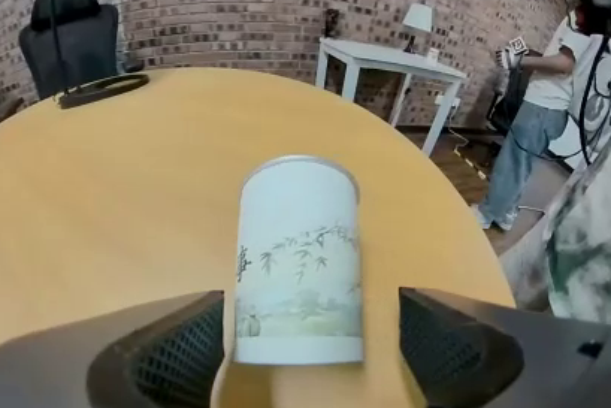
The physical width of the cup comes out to 0.056 m.
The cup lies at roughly 0.089 m from the camera.
